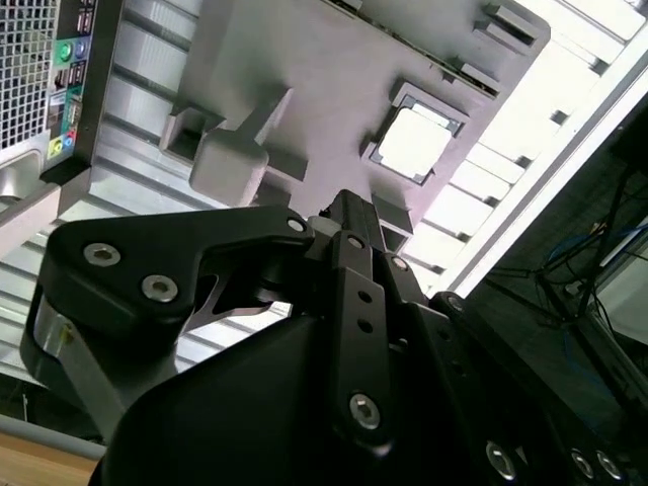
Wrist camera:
(1) Compare pixel (509, 170) with pixel (603, 277): which one is closer to the camera?
Solution: pixel (509, 170)
(2) Camera-to-pixel (386, 343) range? Give it in inches.
Solution: 3.3 inches
(3) Tell me the distance from the viewpoint to pixel (199, 225). Give it in inches.
Solution: 3.9 inches
